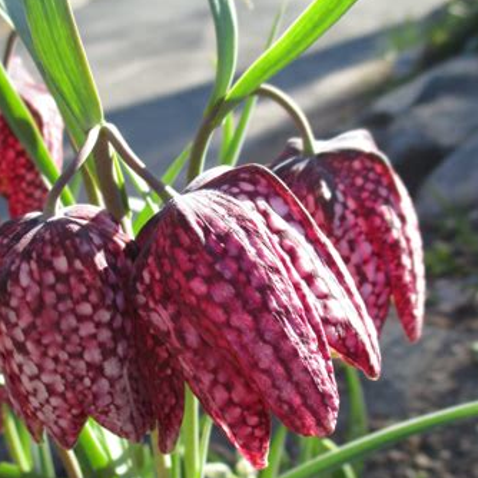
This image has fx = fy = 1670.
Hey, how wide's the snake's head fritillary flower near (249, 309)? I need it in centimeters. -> 3.8 centimeters
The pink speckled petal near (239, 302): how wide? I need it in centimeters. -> 1.7 centimeters
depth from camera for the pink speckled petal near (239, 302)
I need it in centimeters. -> 23.1 centimeters
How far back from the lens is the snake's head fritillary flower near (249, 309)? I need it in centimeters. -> 23.1 centimeters
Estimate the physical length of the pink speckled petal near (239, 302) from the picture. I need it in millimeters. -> 38 millimeters
